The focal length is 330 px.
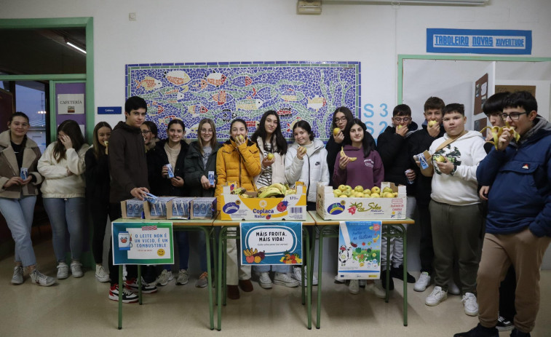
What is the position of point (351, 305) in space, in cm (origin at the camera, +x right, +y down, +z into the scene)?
(67, 120, 293)

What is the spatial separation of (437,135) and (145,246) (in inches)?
108

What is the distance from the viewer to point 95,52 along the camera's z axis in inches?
150

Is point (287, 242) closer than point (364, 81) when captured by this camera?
Yes

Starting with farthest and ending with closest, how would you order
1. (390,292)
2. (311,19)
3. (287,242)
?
(311,19) → (390,292) → (287,242)

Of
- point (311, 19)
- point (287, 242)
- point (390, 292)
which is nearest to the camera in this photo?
point (287, 242)

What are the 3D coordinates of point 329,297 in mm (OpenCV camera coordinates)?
(501, 1198, 3100)

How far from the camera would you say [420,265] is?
374 centimetres

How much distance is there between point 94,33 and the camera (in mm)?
3811

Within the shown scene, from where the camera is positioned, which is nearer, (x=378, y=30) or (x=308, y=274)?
(x=308, y=274)

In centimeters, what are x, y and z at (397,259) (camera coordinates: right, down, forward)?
(125, 94, 343)

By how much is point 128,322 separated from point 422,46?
402cm

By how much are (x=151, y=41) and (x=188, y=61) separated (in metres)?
0.48

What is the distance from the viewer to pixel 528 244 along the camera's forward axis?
202 centimetres

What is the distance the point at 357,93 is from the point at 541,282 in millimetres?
2717

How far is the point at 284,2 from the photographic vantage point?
3762mm

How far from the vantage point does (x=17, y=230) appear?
134 inches

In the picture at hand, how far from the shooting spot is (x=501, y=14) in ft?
12.5

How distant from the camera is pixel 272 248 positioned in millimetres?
2424

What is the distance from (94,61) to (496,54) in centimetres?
460

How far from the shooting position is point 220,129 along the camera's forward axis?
382 centimetres

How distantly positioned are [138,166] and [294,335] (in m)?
1.85

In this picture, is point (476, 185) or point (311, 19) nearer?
point (476, 185)
